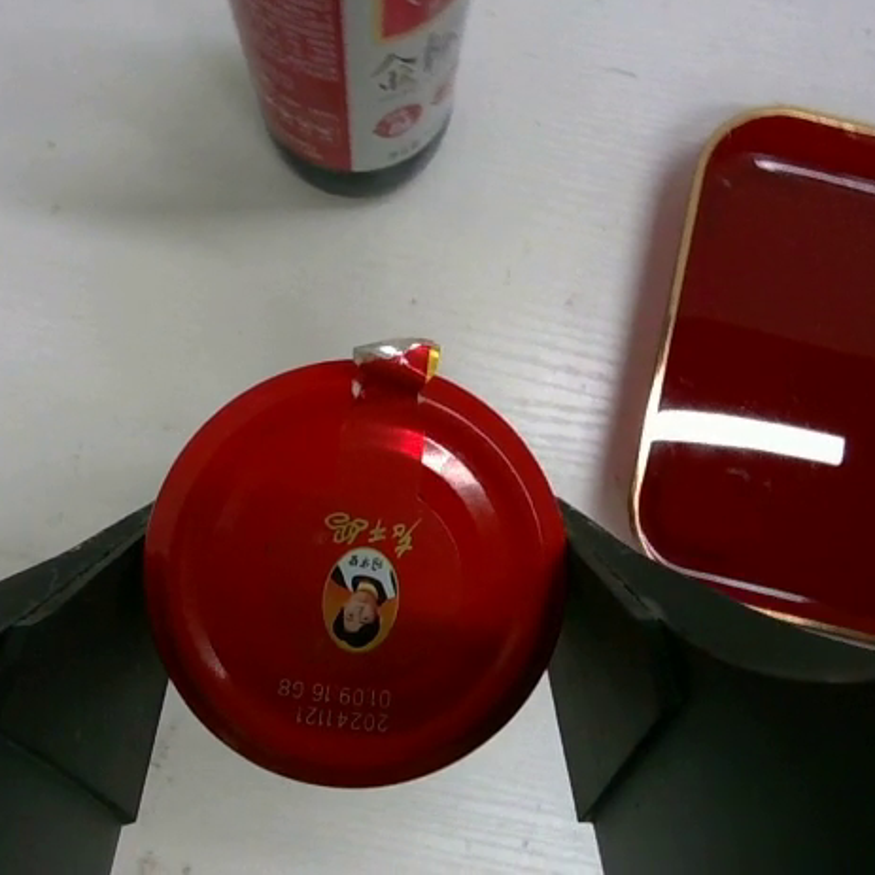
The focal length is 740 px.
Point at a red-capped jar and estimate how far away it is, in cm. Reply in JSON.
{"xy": [356, 535], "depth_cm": 11.0}
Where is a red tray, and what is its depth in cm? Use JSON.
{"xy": [819, 477], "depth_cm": 24.9}
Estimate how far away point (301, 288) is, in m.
0.256
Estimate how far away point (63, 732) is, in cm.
9.1
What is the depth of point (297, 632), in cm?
10.9
